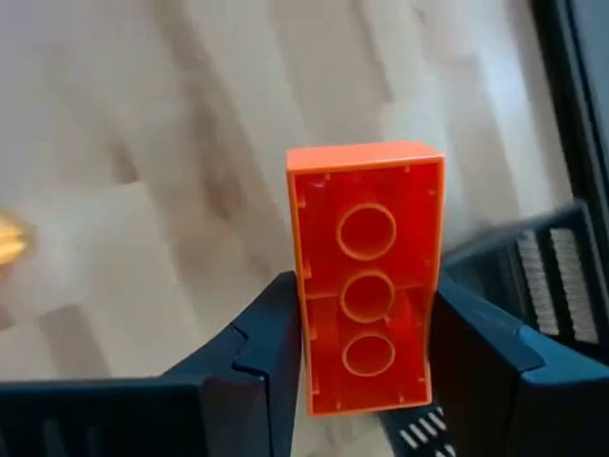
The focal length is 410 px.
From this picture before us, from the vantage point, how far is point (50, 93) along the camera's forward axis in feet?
0.628

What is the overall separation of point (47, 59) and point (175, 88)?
5.4 centimetres

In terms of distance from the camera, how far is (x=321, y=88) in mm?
231

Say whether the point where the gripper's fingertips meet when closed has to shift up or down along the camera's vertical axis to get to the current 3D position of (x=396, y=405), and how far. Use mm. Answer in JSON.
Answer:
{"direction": "down", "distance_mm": 27}

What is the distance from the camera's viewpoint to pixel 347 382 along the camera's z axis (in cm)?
9.9

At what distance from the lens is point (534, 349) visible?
0.214ft

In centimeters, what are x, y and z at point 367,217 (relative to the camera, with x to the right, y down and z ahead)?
(1.3, -0.2, 8.4)

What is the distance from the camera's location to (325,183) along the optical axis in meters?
0.081

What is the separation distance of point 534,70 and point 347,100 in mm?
150

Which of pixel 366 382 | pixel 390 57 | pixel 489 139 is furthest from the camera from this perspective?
pixel 489 139

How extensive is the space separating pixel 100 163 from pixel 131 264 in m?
0.050

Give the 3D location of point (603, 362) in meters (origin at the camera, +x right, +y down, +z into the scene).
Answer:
(0.186, 0.083, 0.243)

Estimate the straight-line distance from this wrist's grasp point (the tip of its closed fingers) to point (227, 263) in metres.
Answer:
0.124

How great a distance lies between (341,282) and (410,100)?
19.2cm

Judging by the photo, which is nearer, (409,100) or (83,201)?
(83,201)

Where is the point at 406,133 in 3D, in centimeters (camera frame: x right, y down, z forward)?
(6.3, -5.8, 24.9)

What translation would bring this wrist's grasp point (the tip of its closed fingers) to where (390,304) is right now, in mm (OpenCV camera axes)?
(1, -1, -18)

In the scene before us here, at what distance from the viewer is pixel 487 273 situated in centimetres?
26.6

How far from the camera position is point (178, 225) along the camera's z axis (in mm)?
210

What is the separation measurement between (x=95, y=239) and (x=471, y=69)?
0.242 metres

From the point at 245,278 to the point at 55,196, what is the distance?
3.75 inches

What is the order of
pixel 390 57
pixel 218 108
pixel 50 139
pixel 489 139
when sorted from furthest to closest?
pixel 489 139 > pixel 390 57 > pixel 218 108 > pixel 50 139

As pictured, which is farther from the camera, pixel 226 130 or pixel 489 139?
pixel 489 139

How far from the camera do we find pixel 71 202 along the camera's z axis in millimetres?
195

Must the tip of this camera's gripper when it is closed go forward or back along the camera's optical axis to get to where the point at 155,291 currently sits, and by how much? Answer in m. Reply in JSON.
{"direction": "forward", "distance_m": 0.099}

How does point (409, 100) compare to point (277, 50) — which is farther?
point (409, 100)

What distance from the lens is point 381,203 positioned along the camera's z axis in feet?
0.273
